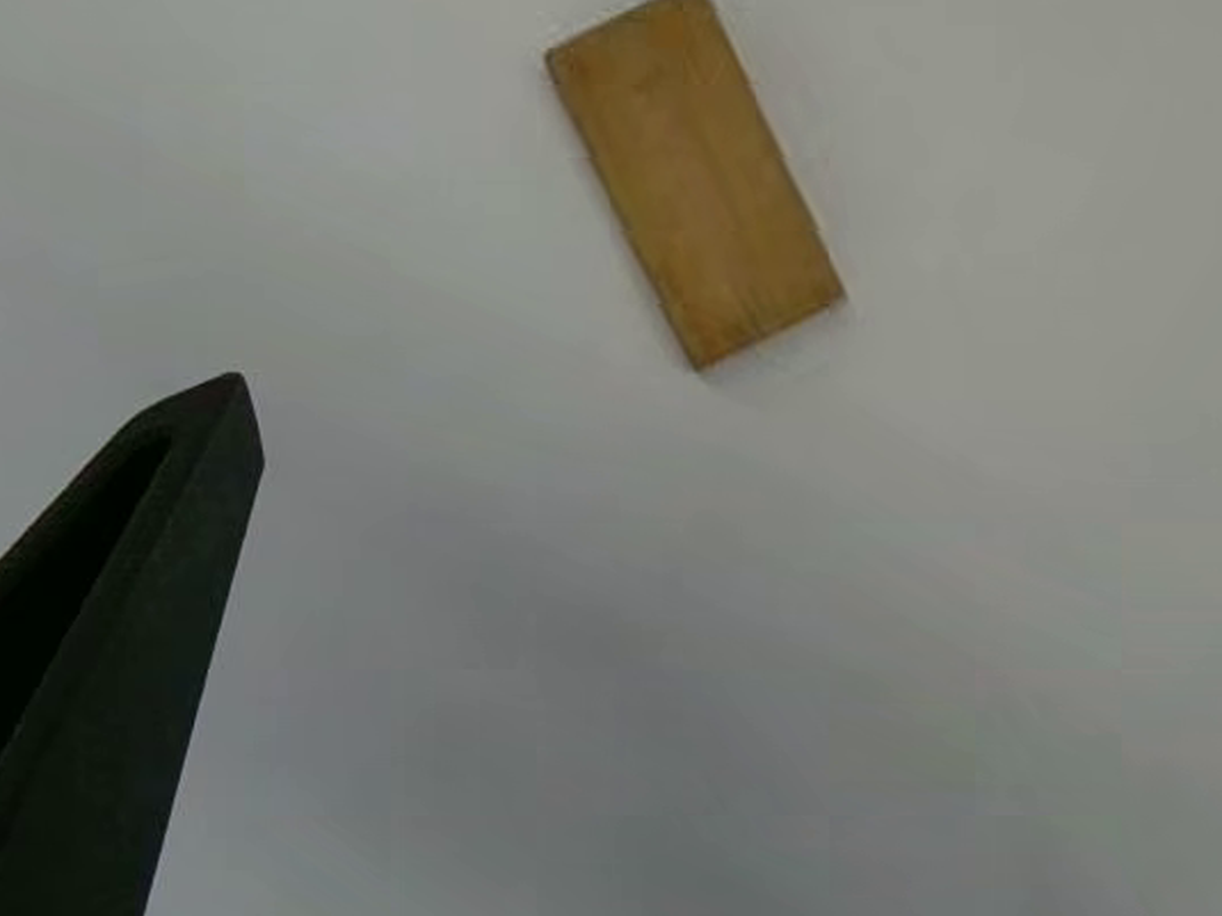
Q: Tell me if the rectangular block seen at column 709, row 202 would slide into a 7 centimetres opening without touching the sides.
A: yes
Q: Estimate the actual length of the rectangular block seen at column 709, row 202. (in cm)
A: 6.3 centimetres
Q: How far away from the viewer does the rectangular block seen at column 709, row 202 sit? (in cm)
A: 26.7 centimetres
